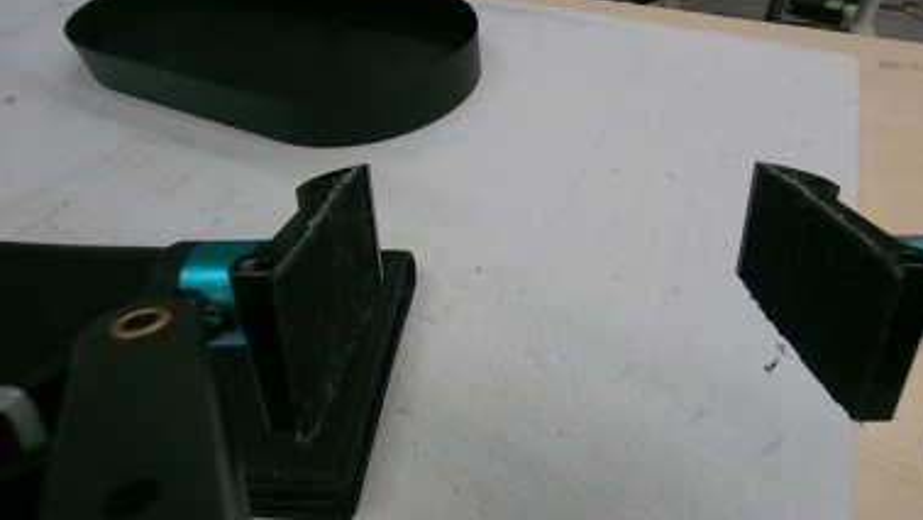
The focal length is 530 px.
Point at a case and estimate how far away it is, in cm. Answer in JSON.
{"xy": [343, 443], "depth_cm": 15.4}
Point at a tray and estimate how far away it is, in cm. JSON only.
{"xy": [304, 111], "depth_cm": 26.8}
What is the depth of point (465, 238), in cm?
23.2
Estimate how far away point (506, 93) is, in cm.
31.6
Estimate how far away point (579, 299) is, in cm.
20.5
